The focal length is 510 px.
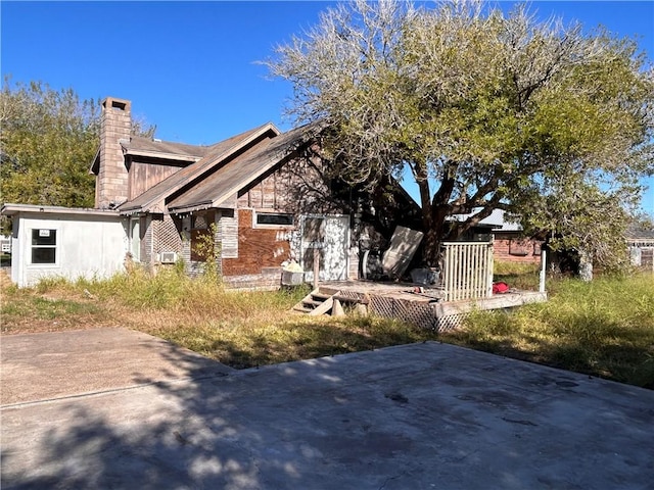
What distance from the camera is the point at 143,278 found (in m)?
13.9

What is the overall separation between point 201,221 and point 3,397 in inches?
381

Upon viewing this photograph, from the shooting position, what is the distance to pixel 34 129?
30516 millimetres

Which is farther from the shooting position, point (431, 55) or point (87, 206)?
point (87, 206)

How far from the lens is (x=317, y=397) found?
17.8ft

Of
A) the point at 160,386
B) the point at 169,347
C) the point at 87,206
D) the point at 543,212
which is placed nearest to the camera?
the point at 160,386

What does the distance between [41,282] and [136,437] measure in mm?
12053

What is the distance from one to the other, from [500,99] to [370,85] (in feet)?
9.53

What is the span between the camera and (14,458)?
3.75m

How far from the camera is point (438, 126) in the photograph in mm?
10961

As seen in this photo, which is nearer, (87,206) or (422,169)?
(422,169)

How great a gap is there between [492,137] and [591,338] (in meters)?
4.39

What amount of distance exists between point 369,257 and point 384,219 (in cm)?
141

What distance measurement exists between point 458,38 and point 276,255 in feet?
23.9

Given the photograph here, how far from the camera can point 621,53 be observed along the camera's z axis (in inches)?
574

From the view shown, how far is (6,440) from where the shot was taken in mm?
4113

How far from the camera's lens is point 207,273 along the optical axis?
13297 millimetres

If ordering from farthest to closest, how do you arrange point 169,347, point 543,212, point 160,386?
point 543,212
point 169,347
point 160,386

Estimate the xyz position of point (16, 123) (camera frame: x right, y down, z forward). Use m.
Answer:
(-18.33, -7.22, 30.19)

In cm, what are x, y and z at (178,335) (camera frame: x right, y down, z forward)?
(-253, 154, 870)

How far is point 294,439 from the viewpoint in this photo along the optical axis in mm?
4250

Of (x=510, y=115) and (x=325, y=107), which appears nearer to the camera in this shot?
(x=510, y=115)

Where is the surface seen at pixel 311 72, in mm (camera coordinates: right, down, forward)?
(-415, -4506, 13367)
